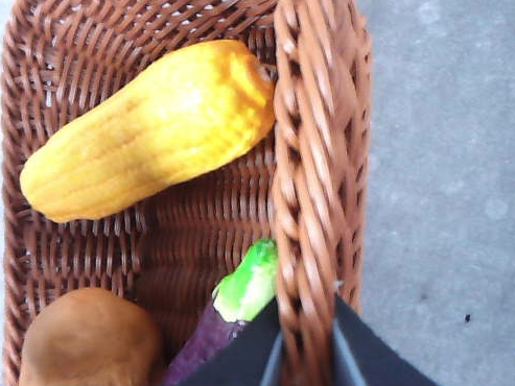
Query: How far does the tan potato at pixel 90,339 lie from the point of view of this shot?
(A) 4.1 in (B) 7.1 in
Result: (B)
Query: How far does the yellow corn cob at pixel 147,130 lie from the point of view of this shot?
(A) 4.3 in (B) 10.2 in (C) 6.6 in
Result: (C)
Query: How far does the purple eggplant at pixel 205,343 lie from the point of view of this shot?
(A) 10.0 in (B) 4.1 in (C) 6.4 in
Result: (C)
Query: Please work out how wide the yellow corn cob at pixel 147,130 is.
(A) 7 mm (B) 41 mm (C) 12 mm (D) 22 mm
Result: (B)
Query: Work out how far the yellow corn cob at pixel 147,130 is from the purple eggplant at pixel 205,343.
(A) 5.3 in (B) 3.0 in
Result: (B)
